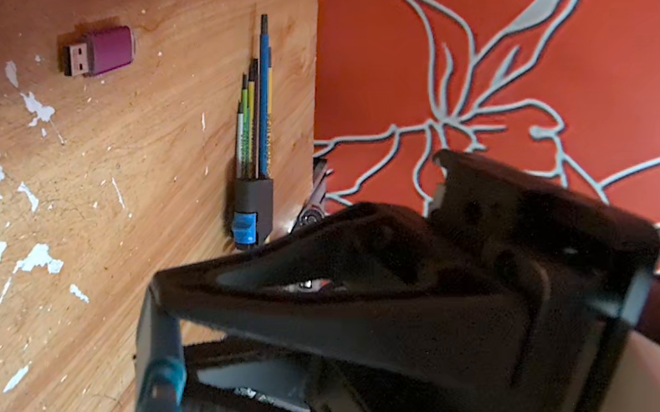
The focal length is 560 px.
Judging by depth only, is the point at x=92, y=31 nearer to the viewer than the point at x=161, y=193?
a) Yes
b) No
a
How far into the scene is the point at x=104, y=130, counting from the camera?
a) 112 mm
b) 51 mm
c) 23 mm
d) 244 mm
d
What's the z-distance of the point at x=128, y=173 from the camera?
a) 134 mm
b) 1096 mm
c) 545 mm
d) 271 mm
d
